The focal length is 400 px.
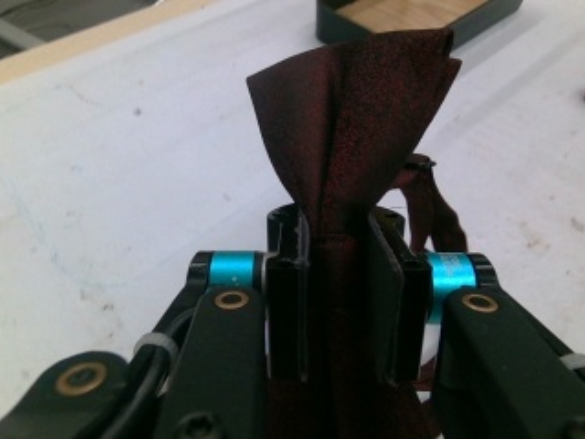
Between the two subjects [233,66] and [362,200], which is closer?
[362,200]

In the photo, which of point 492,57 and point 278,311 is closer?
point 278,311

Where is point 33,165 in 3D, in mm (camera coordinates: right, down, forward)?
(-160, -33, 244)

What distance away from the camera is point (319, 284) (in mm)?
84

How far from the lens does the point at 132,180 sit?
0.238m

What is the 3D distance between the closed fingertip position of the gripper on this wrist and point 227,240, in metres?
0.110

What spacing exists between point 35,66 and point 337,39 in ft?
0.778

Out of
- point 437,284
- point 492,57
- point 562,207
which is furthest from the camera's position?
point 492,57

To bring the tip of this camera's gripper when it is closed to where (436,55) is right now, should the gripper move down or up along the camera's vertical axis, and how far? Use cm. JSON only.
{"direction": "up", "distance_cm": 4.1}

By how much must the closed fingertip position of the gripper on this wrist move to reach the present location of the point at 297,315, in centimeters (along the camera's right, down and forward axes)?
(-0.9, 1.1, -3.9)

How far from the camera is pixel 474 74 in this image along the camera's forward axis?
1.021ft

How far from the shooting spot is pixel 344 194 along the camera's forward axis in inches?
3.30

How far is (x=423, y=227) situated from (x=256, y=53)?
0.244 m

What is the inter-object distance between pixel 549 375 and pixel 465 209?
19.6 centimetres

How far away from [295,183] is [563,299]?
7.18 inches

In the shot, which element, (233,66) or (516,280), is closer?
(516,280)

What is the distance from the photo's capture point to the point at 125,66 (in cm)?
30.5

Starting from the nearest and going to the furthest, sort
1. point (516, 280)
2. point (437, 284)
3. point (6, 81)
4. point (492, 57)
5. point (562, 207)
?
point (437, 284) < point (516, 280) < point (562, 207) < point (6, 81) < point (492, 57)

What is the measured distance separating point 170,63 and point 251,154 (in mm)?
120

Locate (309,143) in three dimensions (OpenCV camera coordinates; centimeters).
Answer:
(0.4, -1.6, 8.4)

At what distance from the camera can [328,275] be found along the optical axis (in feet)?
0.276

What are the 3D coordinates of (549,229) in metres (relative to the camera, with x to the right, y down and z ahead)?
(0.146, 0.006, 0.223)

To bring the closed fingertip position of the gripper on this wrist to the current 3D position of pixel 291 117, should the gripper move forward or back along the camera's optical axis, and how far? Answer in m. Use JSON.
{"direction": "back", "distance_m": 0.028}

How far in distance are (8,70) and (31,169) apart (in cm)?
13.9

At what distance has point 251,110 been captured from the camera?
279 mm

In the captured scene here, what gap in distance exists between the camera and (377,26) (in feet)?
1.087

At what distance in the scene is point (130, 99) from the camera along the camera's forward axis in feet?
0.927
